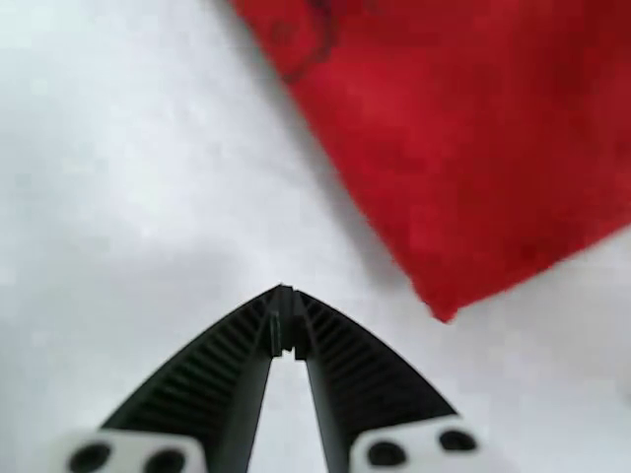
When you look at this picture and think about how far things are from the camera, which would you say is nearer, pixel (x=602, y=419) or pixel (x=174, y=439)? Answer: Pixel (x=174, y=439)
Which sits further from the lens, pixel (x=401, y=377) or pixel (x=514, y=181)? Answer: Pixel (x=514, y=181)
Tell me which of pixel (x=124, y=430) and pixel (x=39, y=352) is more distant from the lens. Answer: Pixel (x=39, y=352)
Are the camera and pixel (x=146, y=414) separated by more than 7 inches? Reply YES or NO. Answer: NO
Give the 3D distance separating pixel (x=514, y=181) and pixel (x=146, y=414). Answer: 5.4 inches
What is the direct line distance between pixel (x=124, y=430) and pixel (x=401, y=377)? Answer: 2.1 inches
